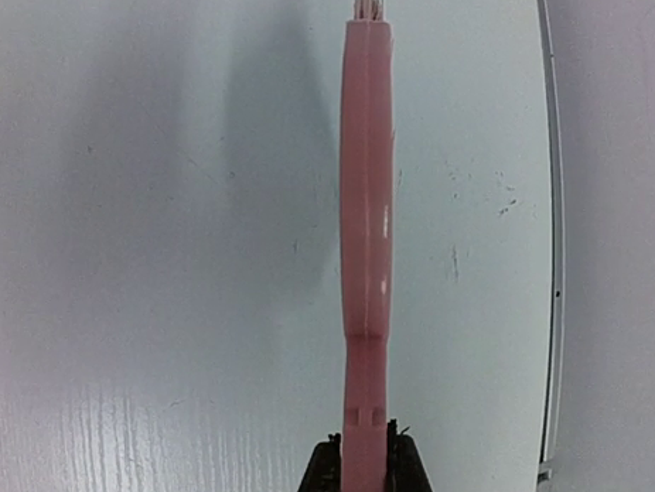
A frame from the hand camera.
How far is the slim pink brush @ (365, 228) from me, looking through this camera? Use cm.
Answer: About 8.9 cm.
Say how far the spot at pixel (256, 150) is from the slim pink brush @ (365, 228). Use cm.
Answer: About 15.9 cm.
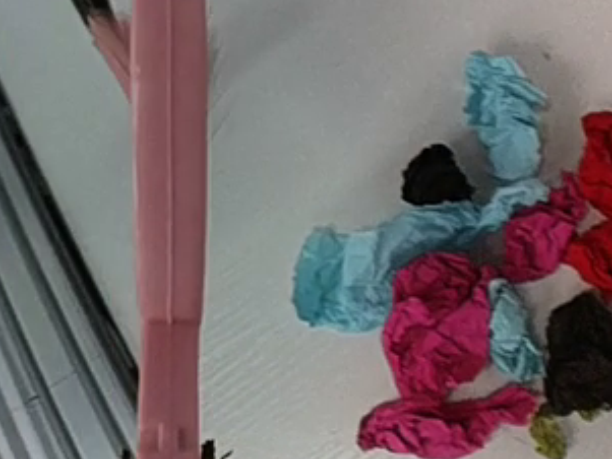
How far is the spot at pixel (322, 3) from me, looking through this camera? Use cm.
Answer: About 41.3 cm.
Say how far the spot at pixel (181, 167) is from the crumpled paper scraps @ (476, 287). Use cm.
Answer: About 26.0 cm.
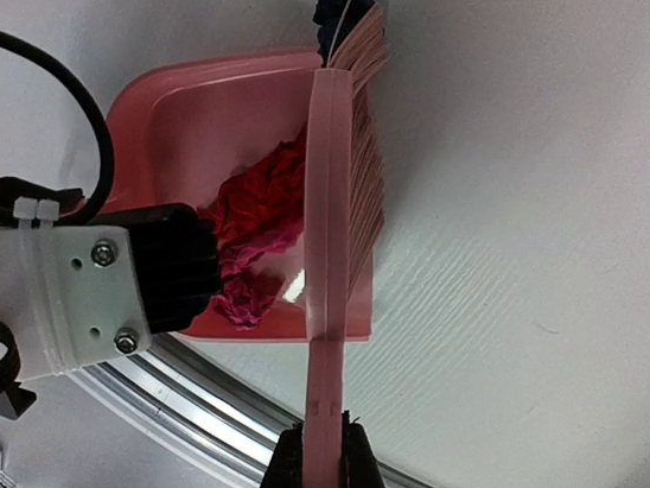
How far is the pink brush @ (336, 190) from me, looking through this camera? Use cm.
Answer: About 9.0 cm.
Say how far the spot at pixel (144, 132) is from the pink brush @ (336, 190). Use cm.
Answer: About 14.4 cm.
